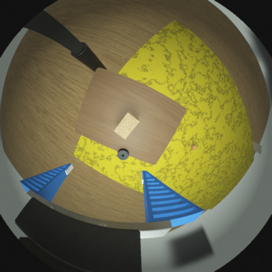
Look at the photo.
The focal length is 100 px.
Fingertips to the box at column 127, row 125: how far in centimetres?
25.9 centimeters
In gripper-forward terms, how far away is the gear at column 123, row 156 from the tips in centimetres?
32.4 centimeters
